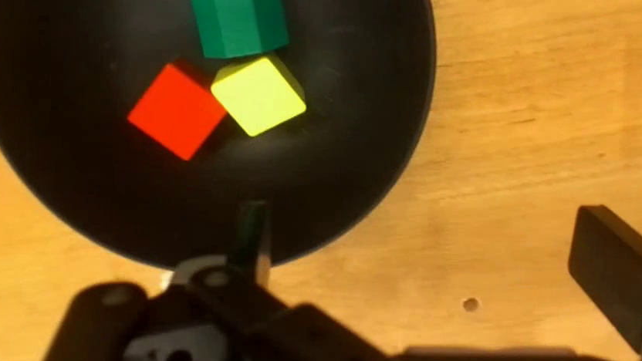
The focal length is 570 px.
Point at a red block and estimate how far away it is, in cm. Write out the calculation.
Position in the image: (178, 111)
Edge pixels: (148, 87), (209, 135)
Size in the image = √((209 - 148)² + (135 - 87)²) = 78 px
Real size ≈ 3.4 cm
Depth = focal length · real size / size in the image = 570 · 3.4 / 78 = 24.8 cm
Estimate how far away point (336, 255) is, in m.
0.313
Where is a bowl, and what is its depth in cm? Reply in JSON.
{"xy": [356, 131], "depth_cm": 26.0}
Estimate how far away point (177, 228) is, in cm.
25.3
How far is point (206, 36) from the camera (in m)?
0.245
